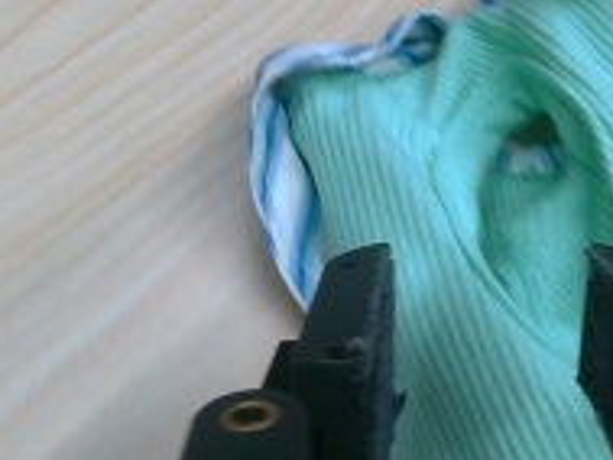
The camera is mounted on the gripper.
If I'm looking through this camera, how far away is the spot at pixel x=478, y=396? Answer: 5.3 inches.
If I'm looking through this camera, how far away is the blue-and-white striped cloth at x=283, y=189? Answer: 6.7 inches.
If I'm looking through this camera, how far away is the spot at pixel x=569, y=393? Answer: 4.9 inches.
If I'm looking through this camera, how far away is the spot at pixel x=4, y=254? Answer: 6.6 inches.
If I'm looking through this camera, how far away is the spot at pixel x=478, y=192? Answer: 6.5 inches.
If I'm looking through this camera, how far away is the spot at pixel x=274, y=438? Answer: 2.6 inches.
please estimate depth for the spot at pixel x=21, y=364 Answer: 6.1 inches.
What's the distance to the spot at pixel x=293, y=218 from the camera position? Answer: 6.6 inches.
